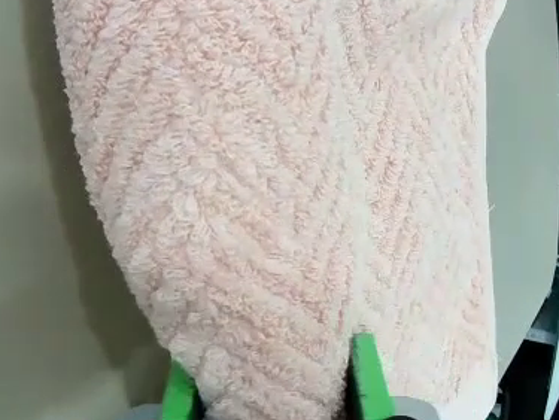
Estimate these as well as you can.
**Question:** Quick sanity check: the towel at 282,154 more than 56 mm out from the camera?
**Answer:** yes

**Question:** Checking: how far is the point at 204,29 from my camera right now? Measure in millimeters.
**Answer:** 112

